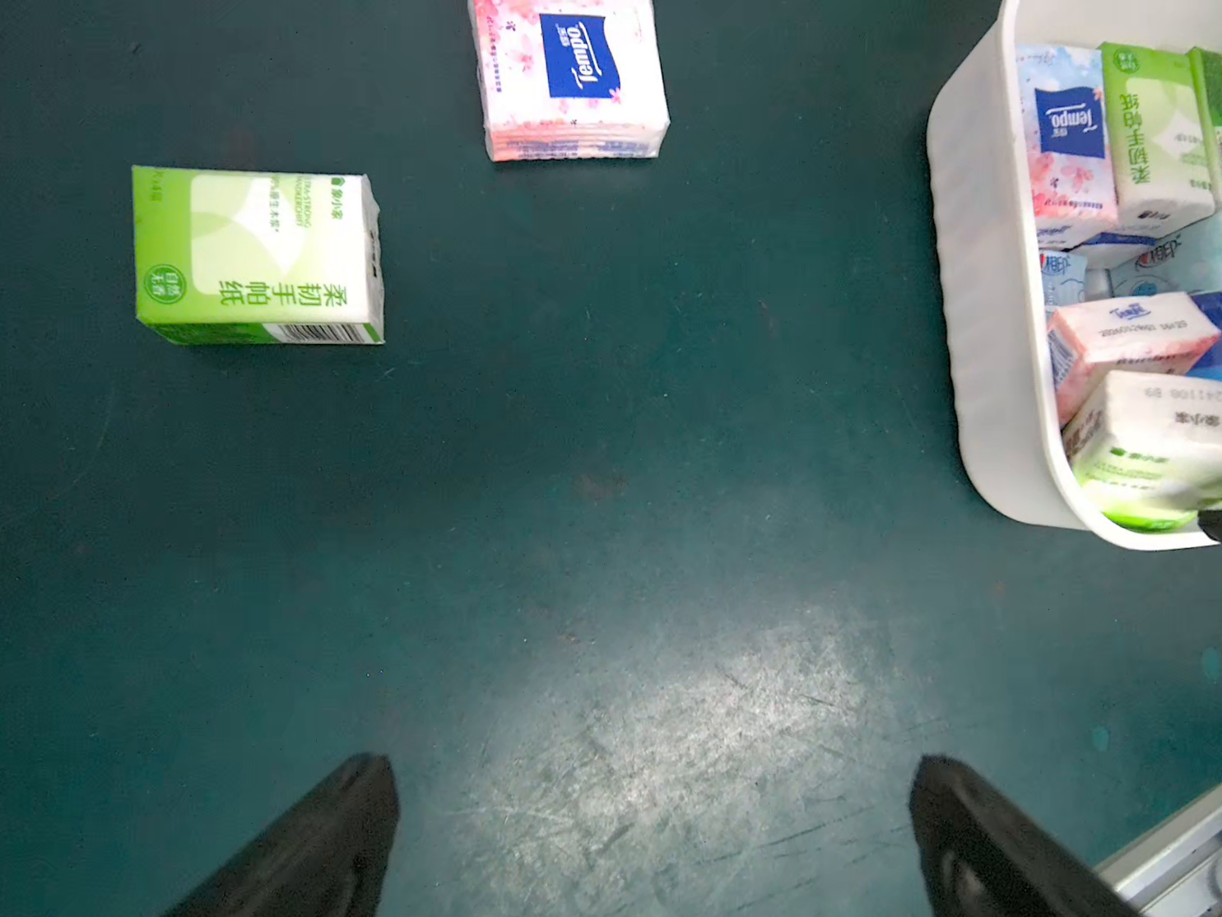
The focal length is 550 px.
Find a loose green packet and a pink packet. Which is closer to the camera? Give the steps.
Loose green packet: at (255, 257), depth ≈ 18.7 cm
Pink packet: at (570, 82), depth ≈ 21.5 cm
Comparison: 18.7 < 21.5
Answer: loose green packet
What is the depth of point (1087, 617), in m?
0.288
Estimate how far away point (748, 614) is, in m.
0.247
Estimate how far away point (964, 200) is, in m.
0.251
